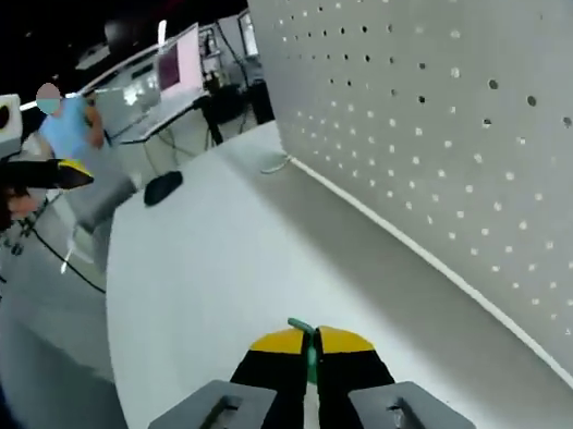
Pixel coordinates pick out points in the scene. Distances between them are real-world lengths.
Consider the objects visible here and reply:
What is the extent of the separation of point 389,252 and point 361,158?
0.105 m

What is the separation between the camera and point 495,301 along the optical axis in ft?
0.445

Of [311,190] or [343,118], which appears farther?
[311,190]

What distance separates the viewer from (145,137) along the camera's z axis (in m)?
0.513

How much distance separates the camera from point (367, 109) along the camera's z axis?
0.185 m

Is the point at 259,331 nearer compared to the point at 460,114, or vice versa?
the point at 460,114

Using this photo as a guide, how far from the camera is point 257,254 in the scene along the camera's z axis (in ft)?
0.885

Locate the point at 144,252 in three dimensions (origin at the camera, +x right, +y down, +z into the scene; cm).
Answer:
(-23.5, 5.9, 32.4)

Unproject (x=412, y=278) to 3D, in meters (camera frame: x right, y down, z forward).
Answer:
(0.123, 0.063, 0.197)

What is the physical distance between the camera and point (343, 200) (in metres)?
0.300

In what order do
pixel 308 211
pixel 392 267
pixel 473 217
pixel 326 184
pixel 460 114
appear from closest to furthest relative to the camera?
pixel 460 114 → pixel 473 217 → pixel 392 267 → pixel 308 211 → pixel 326 184

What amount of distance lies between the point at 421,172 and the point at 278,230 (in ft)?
0.595

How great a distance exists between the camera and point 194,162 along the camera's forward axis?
0.516 m

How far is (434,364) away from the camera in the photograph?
0.435 feet

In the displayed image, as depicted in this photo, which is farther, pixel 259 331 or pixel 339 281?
pixel 339 281

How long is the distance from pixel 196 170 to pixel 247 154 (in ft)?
0.397

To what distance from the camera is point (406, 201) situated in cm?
20.1

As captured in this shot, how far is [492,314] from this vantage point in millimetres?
137

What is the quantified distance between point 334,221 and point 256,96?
8.724 feet

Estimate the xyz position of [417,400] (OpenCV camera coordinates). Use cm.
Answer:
(3.4, 5.2, 4.0)

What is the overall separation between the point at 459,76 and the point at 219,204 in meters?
0.348

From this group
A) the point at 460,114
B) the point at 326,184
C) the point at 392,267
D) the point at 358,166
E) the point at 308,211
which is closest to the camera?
the point at 460,114

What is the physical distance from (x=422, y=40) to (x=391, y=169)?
0.124 m
